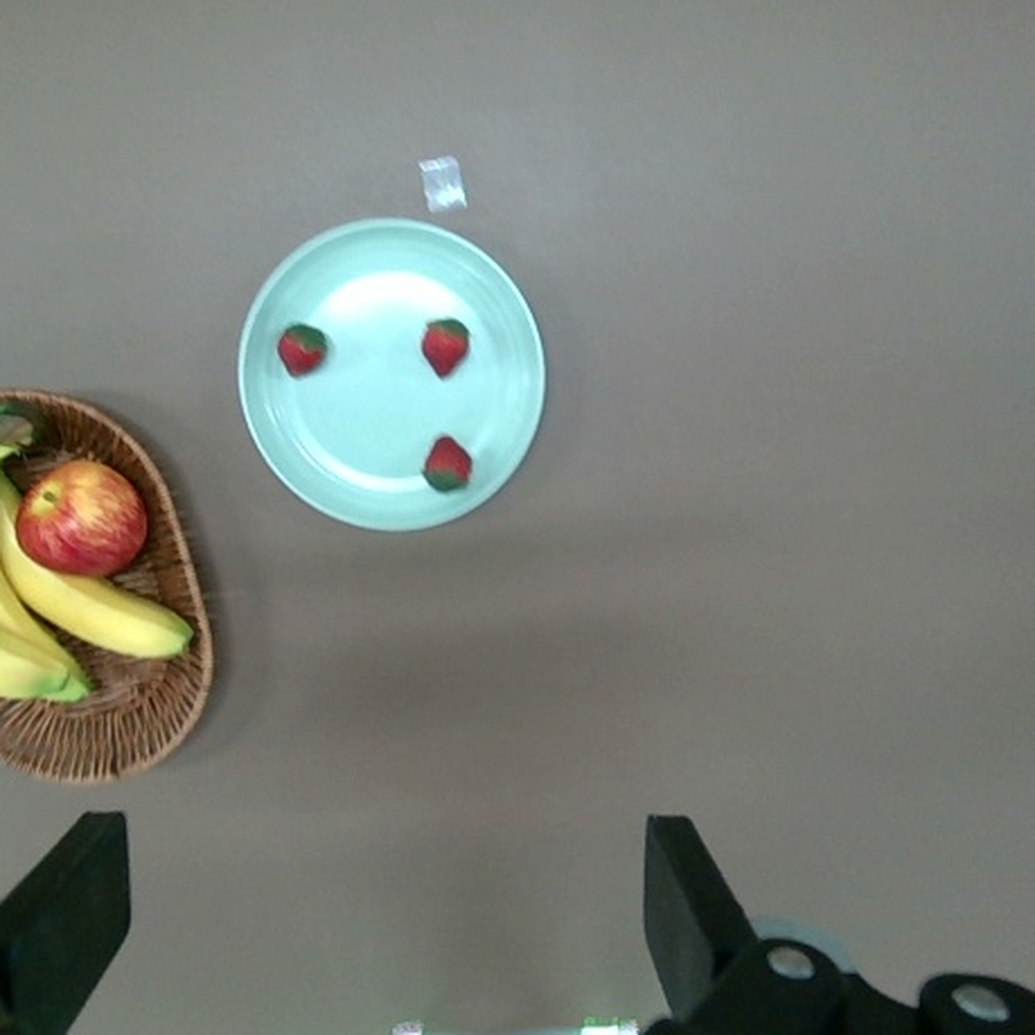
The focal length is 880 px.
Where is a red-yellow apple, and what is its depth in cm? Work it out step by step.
Location: (80, 517)
Opposite edges: (16, 518), (145, 518)
Span in pixels = 145 - 16 = 129 px
Physical span: about 7.7 cm
Distance = focal length * physical span / span in pixels = 880 * 7.7 / 129 = 52.5 cm
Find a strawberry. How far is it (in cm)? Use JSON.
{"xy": [445, 341], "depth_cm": 55.2}
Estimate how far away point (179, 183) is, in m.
0.565
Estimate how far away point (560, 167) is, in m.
0.556
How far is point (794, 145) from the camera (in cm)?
54.8
